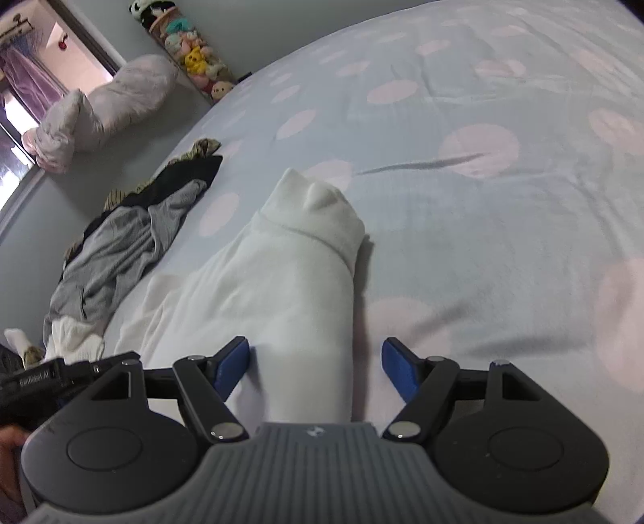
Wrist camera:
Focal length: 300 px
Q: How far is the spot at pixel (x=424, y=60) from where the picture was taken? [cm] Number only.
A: 35.2
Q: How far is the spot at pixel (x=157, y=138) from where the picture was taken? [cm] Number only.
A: 156.2
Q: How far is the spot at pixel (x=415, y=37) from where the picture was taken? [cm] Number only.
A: 44.3
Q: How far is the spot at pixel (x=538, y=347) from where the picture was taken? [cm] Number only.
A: 11.2
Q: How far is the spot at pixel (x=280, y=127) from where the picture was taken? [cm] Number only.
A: 43.1
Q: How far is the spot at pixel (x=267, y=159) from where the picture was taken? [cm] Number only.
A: 38.1
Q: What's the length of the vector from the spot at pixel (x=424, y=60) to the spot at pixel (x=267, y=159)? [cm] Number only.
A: 28.7
